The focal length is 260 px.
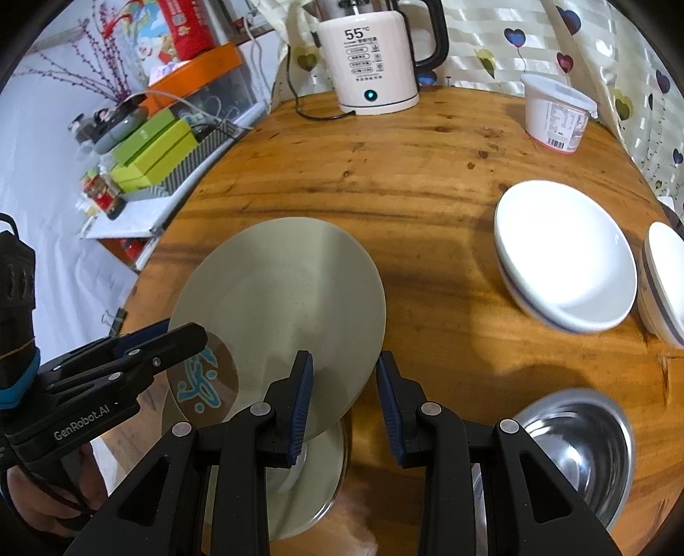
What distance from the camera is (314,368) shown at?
0.129 meters

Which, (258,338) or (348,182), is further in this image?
(348,182)

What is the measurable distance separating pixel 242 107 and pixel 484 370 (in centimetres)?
76.4

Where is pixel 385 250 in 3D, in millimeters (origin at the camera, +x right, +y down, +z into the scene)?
(37, -33, 213)

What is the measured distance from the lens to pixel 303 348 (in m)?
0.137

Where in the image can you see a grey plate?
(278, 291)

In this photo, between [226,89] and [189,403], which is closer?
[189,403]

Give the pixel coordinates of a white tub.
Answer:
(556, 116)

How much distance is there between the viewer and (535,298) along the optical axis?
10.5 centimetres

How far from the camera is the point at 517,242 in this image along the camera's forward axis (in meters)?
0.123

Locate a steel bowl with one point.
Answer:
[586, 445]

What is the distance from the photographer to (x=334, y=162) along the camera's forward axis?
0.977 feet

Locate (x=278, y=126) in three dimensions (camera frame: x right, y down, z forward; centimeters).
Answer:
(-11.9, -31.0, 41.7)

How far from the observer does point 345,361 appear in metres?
0.122

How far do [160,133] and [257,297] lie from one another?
505mm

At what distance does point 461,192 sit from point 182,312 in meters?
0.262

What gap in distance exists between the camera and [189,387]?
5.28 inches

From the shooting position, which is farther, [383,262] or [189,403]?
[383,262]

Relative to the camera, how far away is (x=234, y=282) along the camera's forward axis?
0.165m

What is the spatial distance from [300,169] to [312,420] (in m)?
0.293
